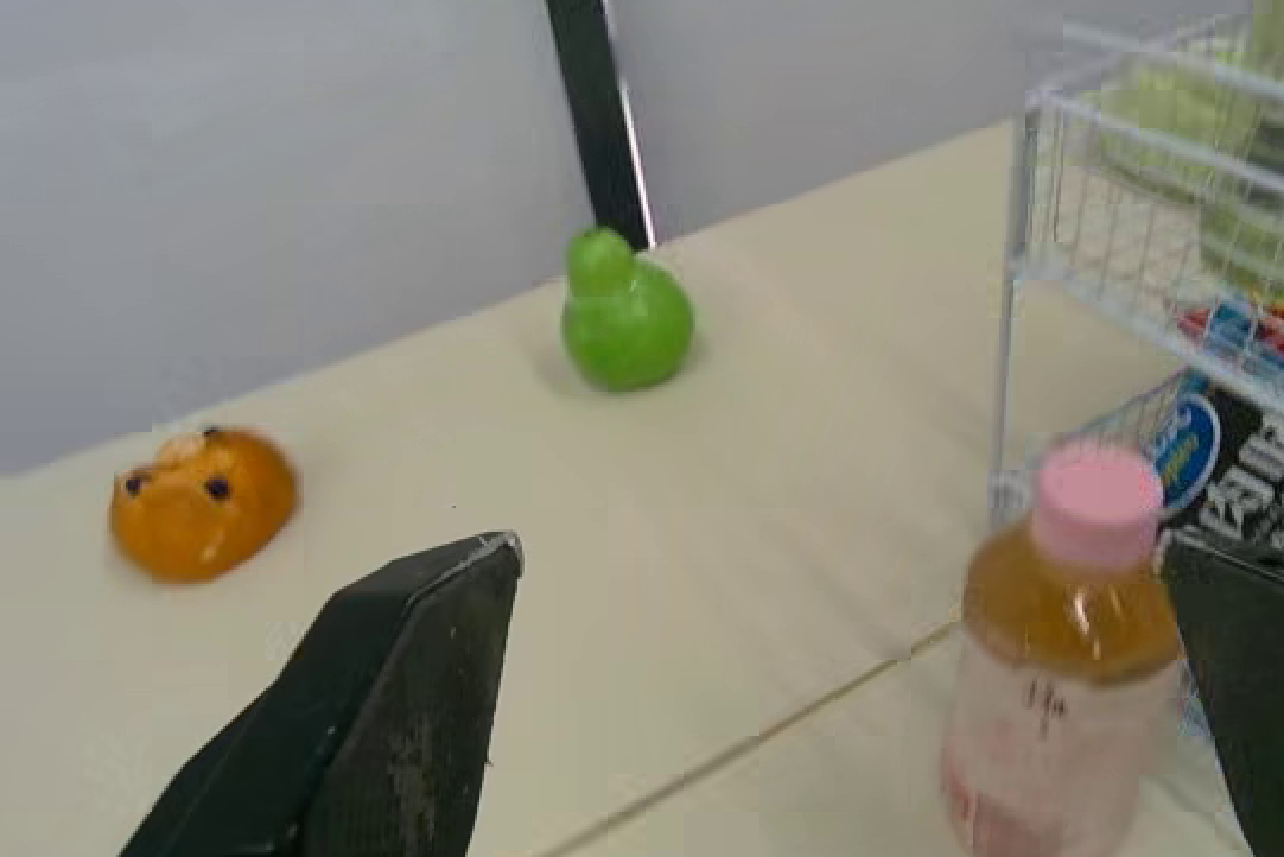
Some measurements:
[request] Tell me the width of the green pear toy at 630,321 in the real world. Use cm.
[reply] 7.0 centimetres
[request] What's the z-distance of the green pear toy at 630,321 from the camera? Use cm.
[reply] 49.9 centimetres
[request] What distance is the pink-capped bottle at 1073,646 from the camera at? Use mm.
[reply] 229 millimetres
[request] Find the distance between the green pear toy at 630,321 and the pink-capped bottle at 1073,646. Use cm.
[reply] 33.2 centimetres
